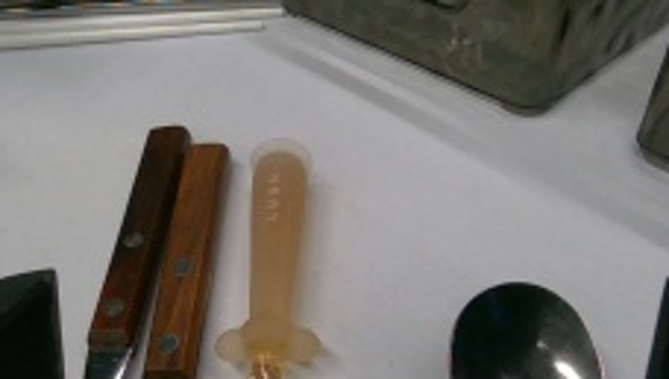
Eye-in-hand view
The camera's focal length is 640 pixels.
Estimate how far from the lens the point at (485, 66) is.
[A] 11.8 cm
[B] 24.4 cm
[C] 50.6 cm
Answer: B
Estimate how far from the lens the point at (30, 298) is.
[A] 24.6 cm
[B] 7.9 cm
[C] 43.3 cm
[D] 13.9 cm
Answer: B
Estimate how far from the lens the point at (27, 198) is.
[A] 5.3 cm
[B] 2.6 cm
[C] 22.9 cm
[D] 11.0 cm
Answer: C
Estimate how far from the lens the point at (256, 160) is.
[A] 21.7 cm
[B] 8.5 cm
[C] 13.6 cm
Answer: A
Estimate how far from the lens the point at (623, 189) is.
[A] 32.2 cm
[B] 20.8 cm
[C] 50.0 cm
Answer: B
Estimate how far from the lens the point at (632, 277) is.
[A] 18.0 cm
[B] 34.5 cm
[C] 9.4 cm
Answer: A
